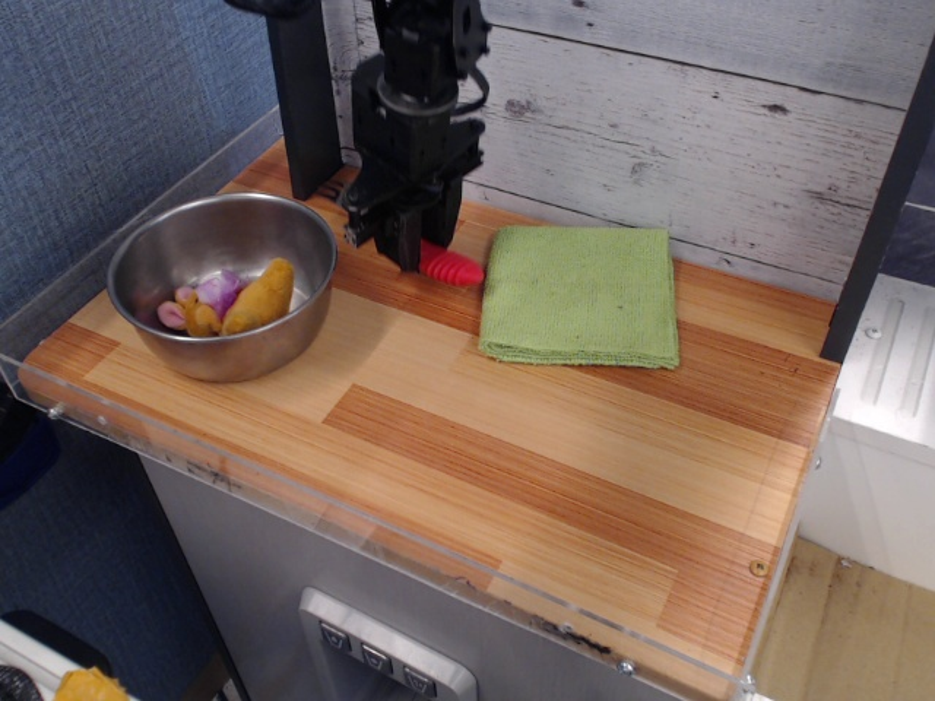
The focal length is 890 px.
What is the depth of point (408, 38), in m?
0.406
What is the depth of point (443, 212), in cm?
50.3
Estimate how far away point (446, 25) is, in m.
0.411
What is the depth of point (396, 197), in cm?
46.8
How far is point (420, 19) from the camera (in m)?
0.413
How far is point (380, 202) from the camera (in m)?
0.468
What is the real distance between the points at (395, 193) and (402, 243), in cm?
2.8
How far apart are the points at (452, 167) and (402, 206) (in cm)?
4.3
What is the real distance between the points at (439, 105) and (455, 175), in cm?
6.5
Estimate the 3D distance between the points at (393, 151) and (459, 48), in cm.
7.1
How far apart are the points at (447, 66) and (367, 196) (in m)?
0.076
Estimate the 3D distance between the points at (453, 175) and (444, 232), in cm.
3.8
